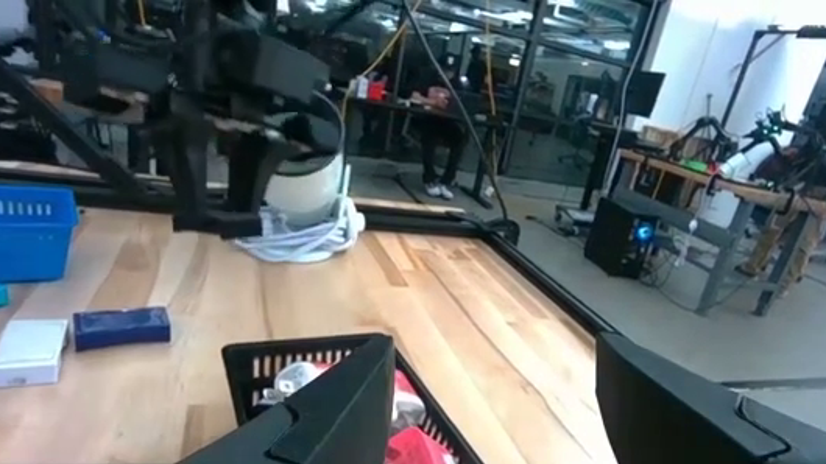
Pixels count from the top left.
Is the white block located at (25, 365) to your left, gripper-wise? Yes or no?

yes

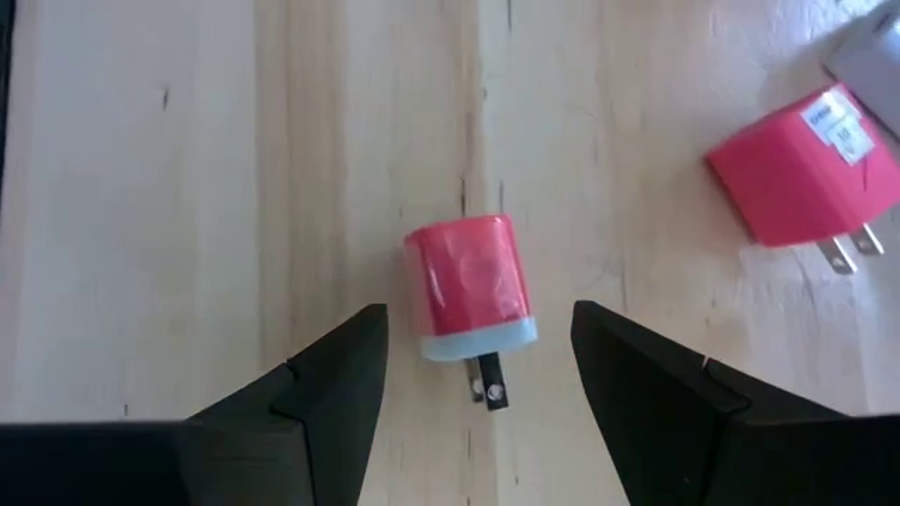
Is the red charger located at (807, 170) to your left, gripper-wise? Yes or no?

no

